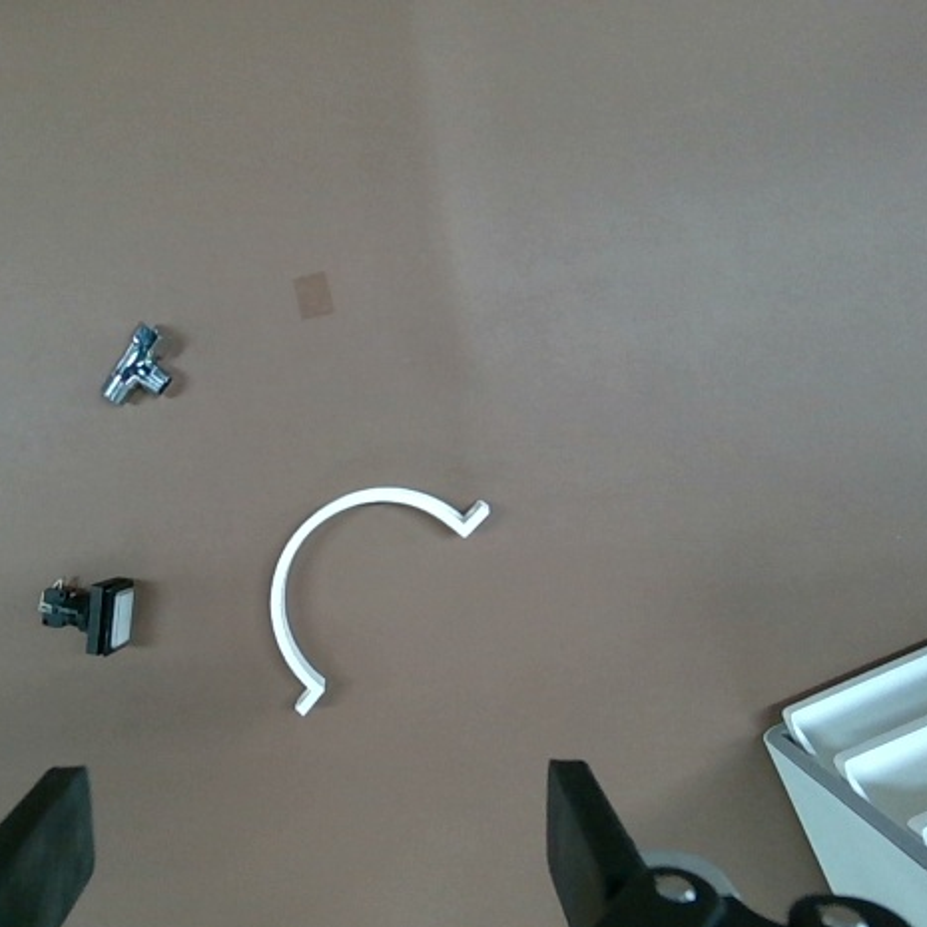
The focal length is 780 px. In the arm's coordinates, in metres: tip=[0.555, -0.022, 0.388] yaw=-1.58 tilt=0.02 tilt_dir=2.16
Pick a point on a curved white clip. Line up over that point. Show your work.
Curved white clip: pixel (371, 497)
Where the gripper would land: (365, 519)
Gap right in the picture ≈ 0.004 m
Gap up in the picture ≈ 0.017 m
Picture right, in the arm's axes = (cos(yaw), sin(yaw)) = (cos(-1.58), sin(-1.58)) = (-0.009, -1.000)
Picture up, in the arm's axes = (-sin(yaw), cos(yaw)) = (1.000, -0.009)
Move = gap right · picture right + gap up · picture up = 0.004 · (-0.009, -1.000) + 0.017 · (1.000, -0.009) = (0.017, -0.004) m
New position = tip + move = (0.555, -0.022) + (0.017, -0.004) = (0.572, -0.026) m
Distance to move = √(0.017² + (-0.004)²) = 0.017 m
Lined up before the move (within 0.02 m)? 0.017 < 0.02, so yes
